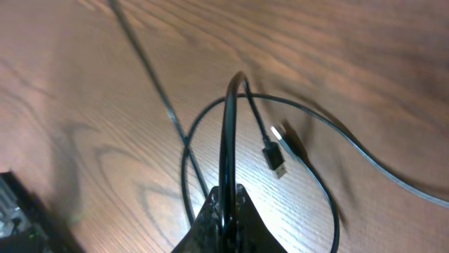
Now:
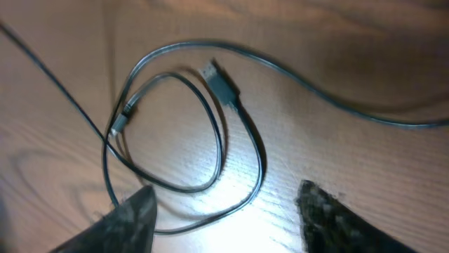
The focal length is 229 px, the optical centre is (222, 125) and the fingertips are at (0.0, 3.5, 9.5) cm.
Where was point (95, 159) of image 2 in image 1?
[167, 168]
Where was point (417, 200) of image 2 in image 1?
out of view
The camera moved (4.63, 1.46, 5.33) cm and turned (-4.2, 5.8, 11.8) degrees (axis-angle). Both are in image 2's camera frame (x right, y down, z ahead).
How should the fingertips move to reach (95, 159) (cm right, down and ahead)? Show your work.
Match in image 1: (167, 168)
Lens distortion: small
With the camera's turn undone = (167, 168) rotated by (4.2, -5.8, -11.8) degrees = (151, 165)
Disparity in x = 151 − 95 = 56 px
Pixels from centre = 151 − 222 = -71 px
Depth = (focal length × move right − pixels from centre × move ahead) / disparity = (229 × 4.63 − (-71) × 5.33) / 56 = (1060.27 − (-378.43)) / 56 = 1438.7 / 56 = 25.7 cm
Right of the camera ≈ -14.5 cm
Down from the camera ≈ 3.8 cm
Offset = (right, down, depth) − fingertips = (-14.5, 3.8, 25.7) − (0.0, 3.5, 9.5) = (-14.5, 0.3, 16.2) cm
If I closed now, would that point be between the fingertips? no
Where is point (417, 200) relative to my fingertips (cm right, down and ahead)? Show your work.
Match in image 1: out of view, so can't triangulate
Depth by eye ≈ 15.3 cm
Right of the camera ≈ 13.2 cm
Down from the camera ≈ 5.1 cm
Offset = (right, down, depth) − fingertips = (13.2, 5.1, 15.3) − (0.0, 3.5, 9.5) = (13.2, 1.6, 5.8) cm
If I closed now, would that point be between the fingertips? no
